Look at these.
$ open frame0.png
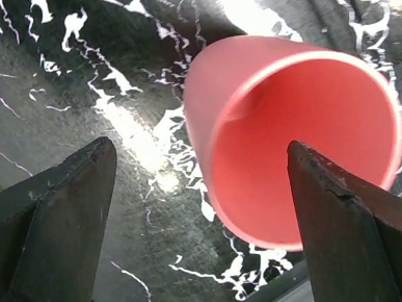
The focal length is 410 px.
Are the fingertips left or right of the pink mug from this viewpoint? Left.
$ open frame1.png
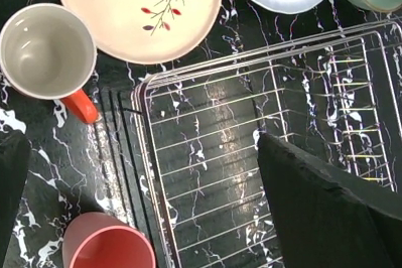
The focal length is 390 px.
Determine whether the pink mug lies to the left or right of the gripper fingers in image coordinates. Left.
